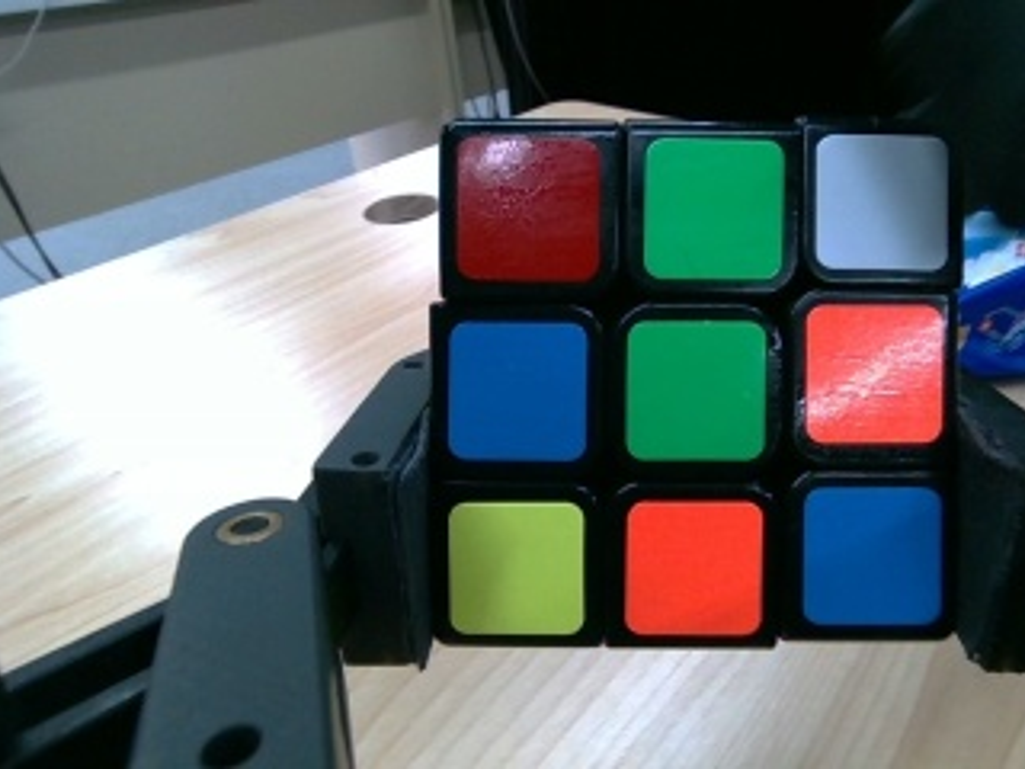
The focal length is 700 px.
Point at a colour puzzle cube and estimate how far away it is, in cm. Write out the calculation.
Position in the image: (696, 456)
Opposite edges: (690, 645), (698, 123)
Size in pixels = sqrt((698 - 690)^2 + (645 - 123)^2) = 522 px
Real size: about 6.1 cm
Distance = focal length * real size / size in pixels = 700 * 6.1 / 522 = 8.2 cm
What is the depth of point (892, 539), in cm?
8.1
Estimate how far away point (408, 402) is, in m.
0.087
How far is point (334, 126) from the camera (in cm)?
164.9
